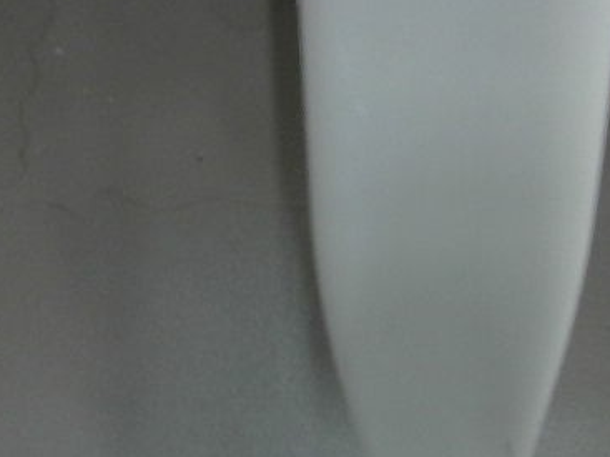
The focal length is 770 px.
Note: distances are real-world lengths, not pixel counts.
[request] Straight-line distance, the spot at pixel (512, 261) to the spot at pixel (388, 206)?
[reply] 3.0 cm
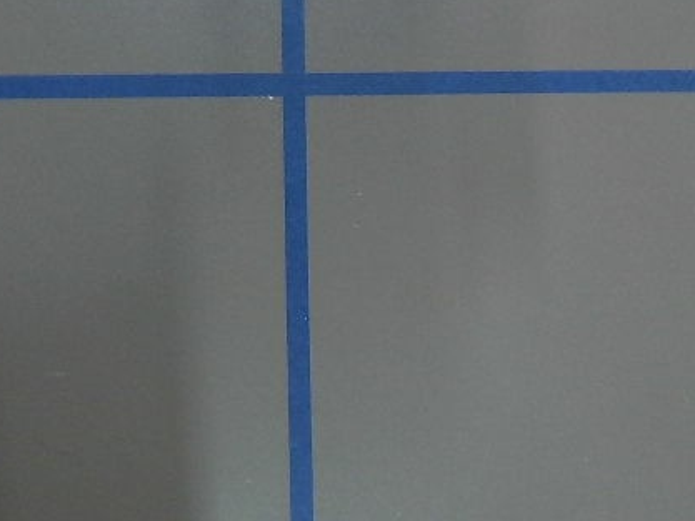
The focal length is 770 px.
[request] Straight-line distance, the spot at pixel (2, 112) to the spot at pixel (330, 69)?
[reply] 14.1 cm
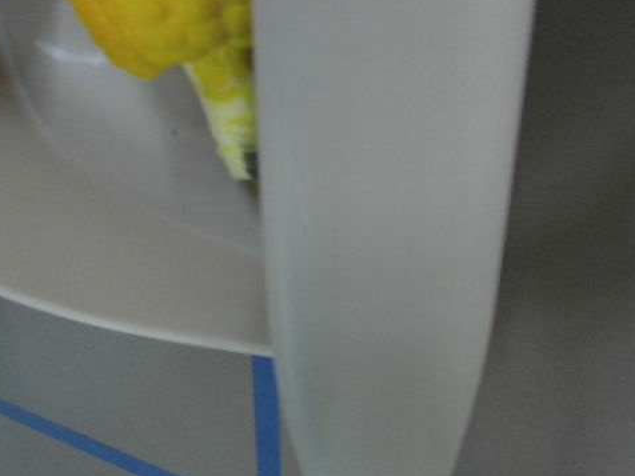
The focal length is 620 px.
[request] Straight-line distance, the spot at pixel (296, 22) to the spot at pixel (606, 166)?
[reply] 7.7 cm
